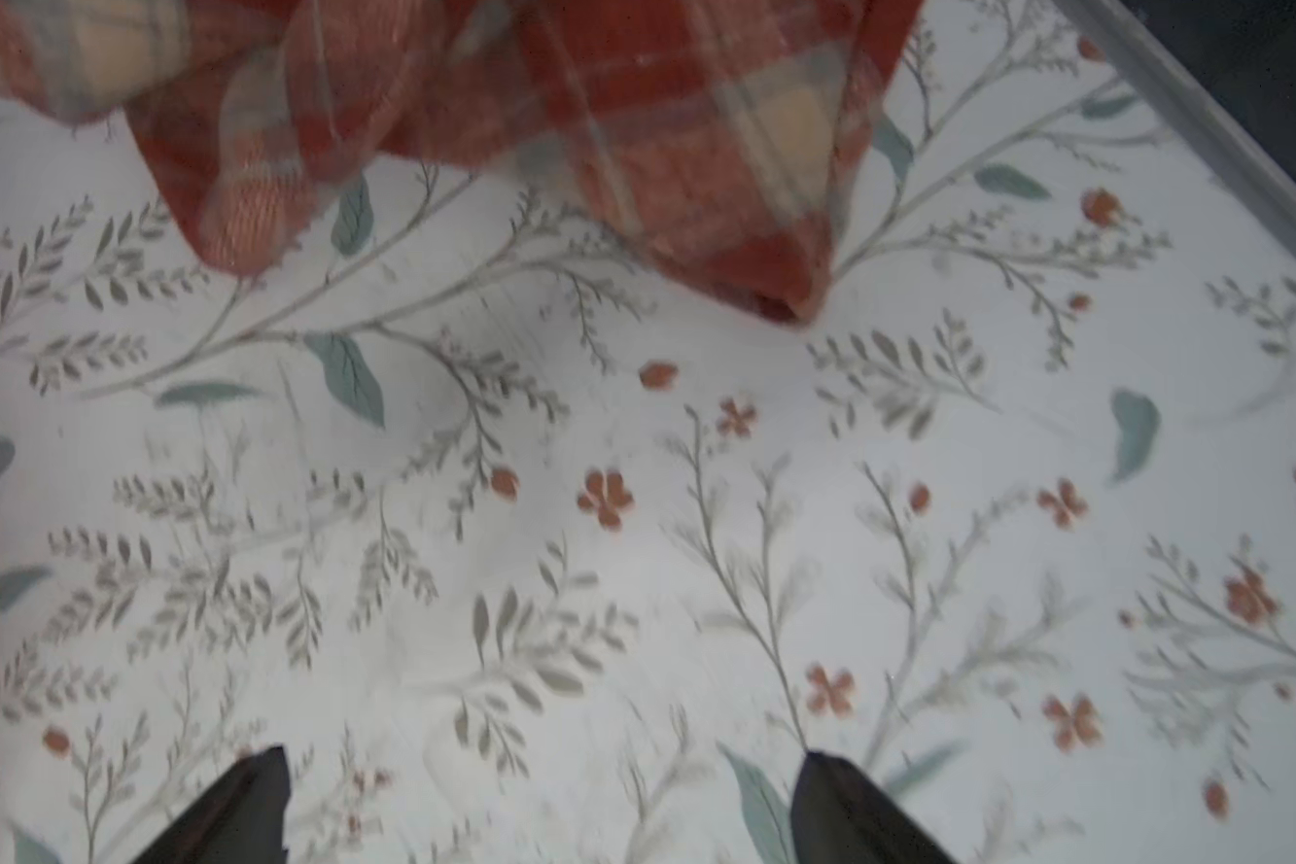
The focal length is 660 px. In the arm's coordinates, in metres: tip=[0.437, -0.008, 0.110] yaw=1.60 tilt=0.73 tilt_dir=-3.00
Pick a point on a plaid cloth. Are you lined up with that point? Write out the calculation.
Plaid cloth: at (625, 23)
Where the gripper would land if lowered straight down: (595, 702)
Gap right in the image: about 0.013 m
Gap up in the image: about 0.182 m
Image right, in the arm's axes = (cos(yaw), sin(yaw)) = (cos(1.60), sin(1.60)) = (-0.029, 1.000)
Image up, in the arm's axes = (-sin(yaw), cos(yaw)) = (-1.000, -0.029)
Move = gap right * image right + gap up * image up = 0.013 * (-0.029, 1.000) + 0.182 * (-1.000, -0.029) = (-0.182, 0.008) m
Target = tip + move = (0.437, -0.008) + (-0.182, 0.008) = (0.255, 0.000) m
Distance to move = sqrt((-0.182)^2 + 0.008^2) = 0.182 m
Lined up (within 0.02 m)? 0.182 >= 0.02, so no
